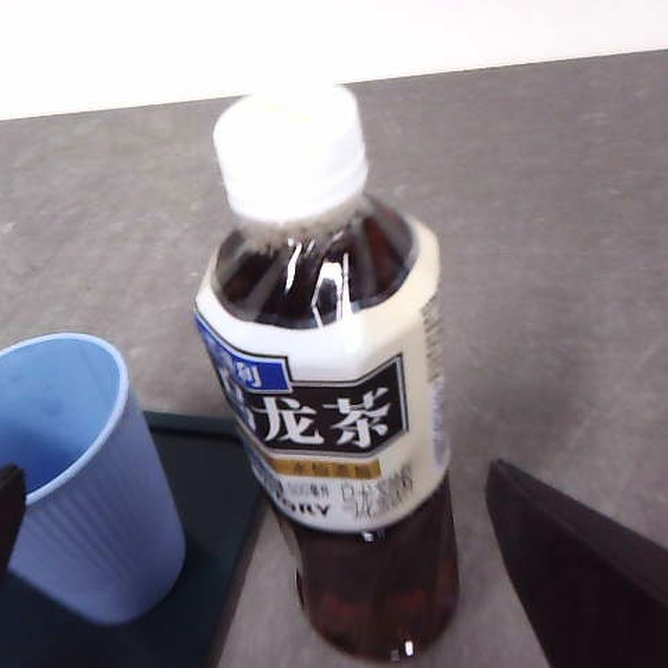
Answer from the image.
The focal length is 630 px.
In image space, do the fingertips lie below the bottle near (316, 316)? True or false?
true
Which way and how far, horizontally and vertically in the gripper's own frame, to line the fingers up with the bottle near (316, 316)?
right by 12 millimeters; up by 27 millimeters
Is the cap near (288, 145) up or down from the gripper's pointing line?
up
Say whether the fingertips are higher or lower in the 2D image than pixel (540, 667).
higher
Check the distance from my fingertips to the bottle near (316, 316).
37 millimeters
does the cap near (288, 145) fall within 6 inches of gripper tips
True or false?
true
